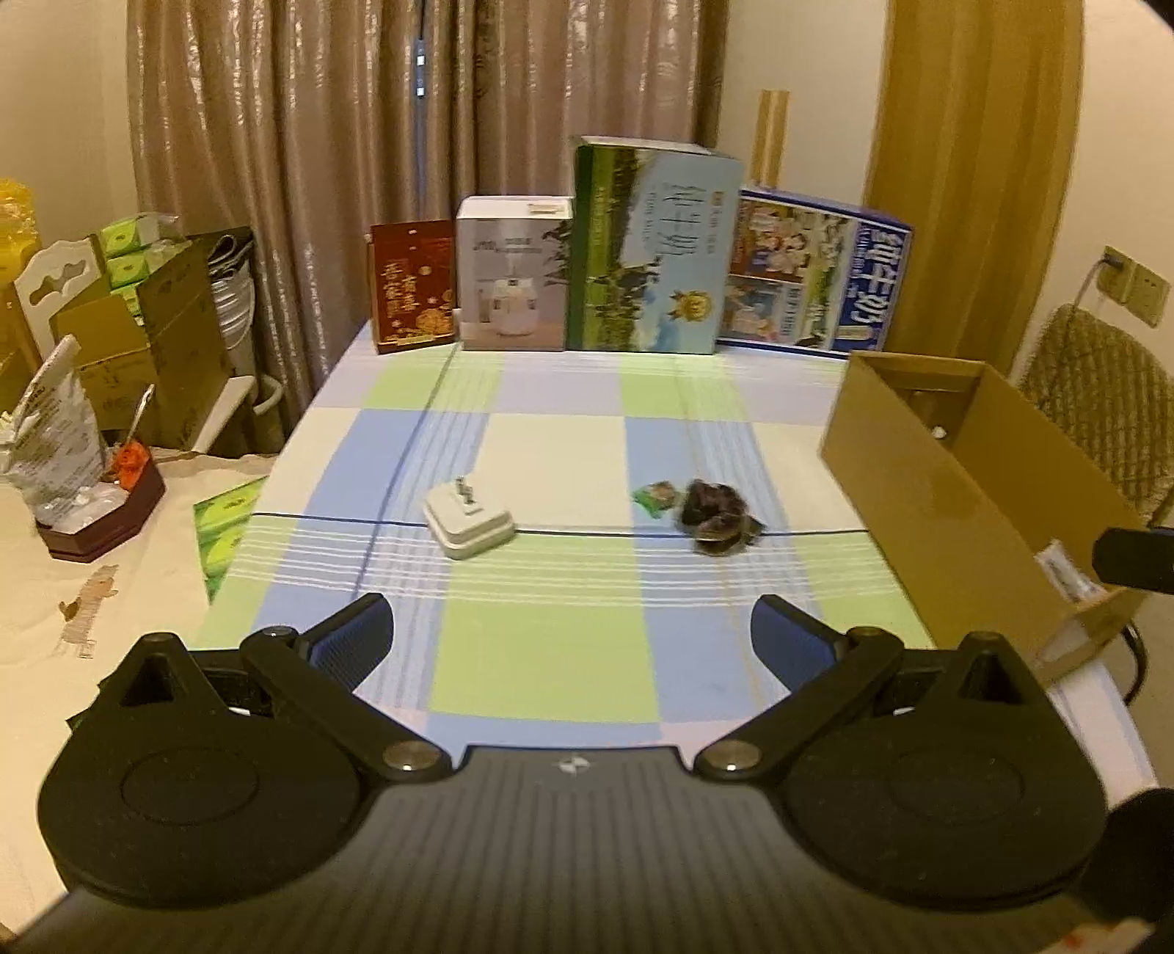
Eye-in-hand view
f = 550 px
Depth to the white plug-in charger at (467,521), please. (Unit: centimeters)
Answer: 42.9 cm.
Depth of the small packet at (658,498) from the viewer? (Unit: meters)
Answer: 0.483 m.
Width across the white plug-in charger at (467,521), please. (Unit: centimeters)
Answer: 5.8 cm.
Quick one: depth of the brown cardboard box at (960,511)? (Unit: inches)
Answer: 13.4 in.
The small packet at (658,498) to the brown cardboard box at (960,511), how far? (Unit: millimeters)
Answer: 261 mm.
